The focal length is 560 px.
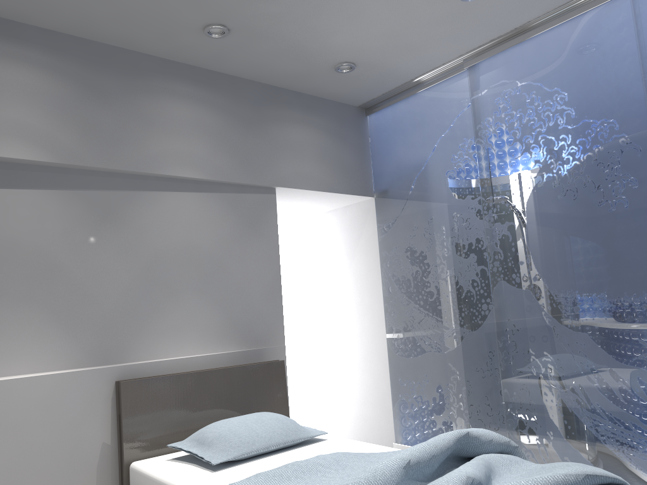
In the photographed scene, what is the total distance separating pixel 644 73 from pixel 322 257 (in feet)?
9.60

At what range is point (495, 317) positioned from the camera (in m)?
3.58

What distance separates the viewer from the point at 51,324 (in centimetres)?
295

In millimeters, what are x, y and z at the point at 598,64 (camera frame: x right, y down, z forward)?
(1521, -985, 3104)

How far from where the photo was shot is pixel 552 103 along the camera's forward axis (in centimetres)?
331

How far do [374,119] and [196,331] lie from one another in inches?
88.4

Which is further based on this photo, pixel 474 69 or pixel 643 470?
pixel 474 69

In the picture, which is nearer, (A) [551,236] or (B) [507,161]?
(A) [551,236]

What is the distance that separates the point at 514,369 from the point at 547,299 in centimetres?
50

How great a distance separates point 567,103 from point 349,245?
2126 mm

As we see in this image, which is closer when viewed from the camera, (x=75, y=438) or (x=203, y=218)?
(x=75, y=438)

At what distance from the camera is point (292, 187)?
13.2ft

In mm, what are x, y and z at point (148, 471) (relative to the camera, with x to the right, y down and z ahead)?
(-830, 1084, 2651)

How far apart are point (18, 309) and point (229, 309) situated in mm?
1209

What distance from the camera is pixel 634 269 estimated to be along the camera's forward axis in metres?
2.93

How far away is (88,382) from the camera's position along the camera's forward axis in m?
2.87

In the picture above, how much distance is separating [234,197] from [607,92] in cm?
231

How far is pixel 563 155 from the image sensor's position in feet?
10.7

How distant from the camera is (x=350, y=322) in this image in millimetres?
4758

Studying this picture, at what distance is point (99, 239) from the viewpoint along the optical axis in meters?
3.16

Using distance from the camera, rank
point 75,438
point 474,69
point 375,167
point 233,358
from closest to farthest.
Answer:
point 75,438 < point 233,358 < point 474,69 < point 375,167

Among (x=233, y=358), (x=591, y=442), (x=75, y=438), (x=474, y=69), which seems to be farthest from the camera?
(x=474, y=69)

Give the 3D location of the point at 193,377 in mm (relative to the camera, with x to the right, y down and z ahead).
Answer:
(-734, 759, 3154)
